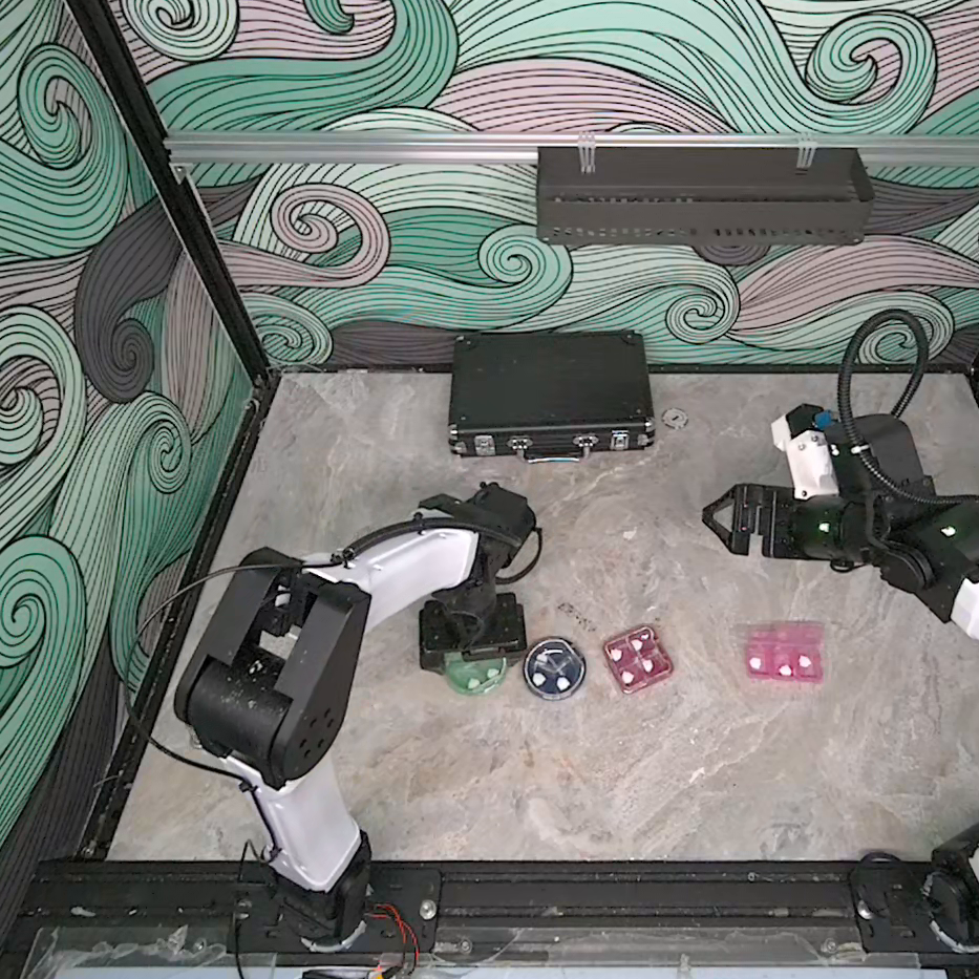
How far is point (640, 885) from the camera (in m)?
0.775
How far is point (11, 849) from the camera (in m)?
0.745
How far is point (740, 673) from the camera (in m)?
0.912
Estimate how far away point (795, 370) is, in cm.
125.9
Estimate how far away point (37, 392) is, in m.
0.784
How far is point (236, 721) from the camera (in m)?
0.480
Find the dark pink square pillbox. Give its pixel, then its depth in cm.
(637, 658), 91.0 cm
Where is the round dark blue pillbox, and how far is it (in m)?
(553, 667), 0.901 m
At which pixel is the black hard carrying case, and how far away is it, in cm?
(565, 399), 113.1 cm
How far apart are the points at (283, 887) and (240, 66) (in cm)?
88.0
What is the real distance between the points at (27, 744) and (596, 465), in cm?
72.4
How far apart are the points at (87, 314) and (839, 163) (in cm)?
91.3
